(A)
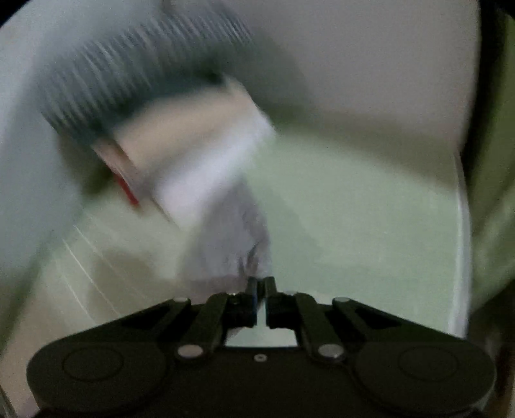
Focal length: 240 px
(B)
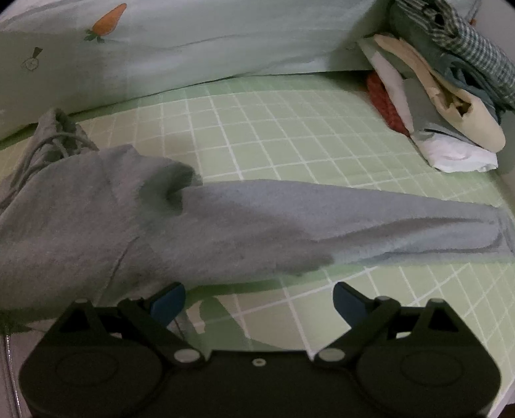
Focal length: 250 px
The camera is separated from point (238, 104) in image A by 0.272 m.
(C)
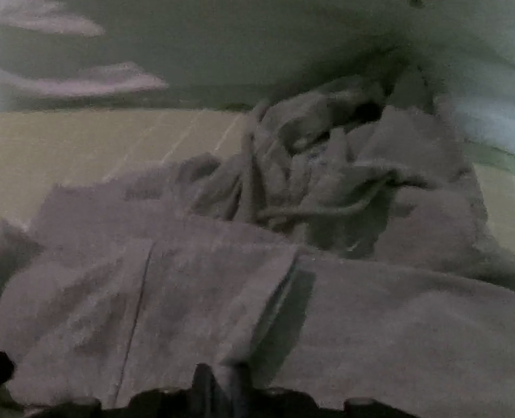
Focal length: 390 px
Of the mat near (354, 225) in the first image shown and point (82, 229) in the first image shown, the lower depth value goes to the mat near (354, 225) in the first image shown.
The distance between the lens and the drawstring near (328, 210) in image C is 0.198 m.
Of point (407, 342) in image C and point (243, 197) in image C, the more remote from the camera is point (243, 197) in image C.
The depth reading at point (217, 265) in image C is 0.168 m.
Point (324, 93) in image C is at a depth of 0.322 m.
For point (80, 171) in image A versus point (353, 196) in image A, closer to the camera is point (353, 196) in image A.
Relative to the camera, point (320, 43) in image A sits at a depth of 0.286 m.
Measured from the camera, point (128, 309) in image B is 0.074 m away.
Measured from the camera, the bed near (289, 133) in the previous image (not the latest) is 0.298 m away.
